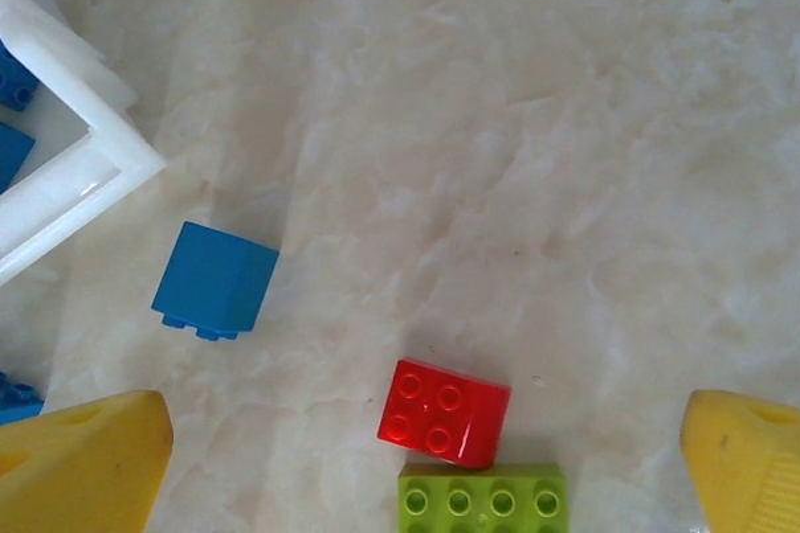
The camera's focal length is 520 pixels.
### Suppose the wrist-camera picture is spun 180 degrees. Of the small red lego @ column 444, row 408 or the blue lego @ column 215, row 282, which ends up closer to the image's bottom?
The blue lego

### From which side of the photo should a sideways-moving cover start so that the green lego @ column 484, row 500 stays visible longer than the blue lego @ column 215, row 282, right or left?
Left

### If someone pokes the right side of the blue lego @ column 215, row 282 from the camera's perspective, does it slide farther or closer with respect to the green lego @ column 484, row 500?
Farther

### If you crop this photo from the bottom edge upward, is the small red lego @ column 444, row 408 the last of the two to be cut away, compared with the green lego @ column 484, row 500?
Yes

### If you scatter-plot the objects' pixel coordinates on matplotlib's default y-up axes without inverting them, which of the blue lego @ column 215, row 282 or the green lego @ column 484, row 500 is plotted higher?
The green lego

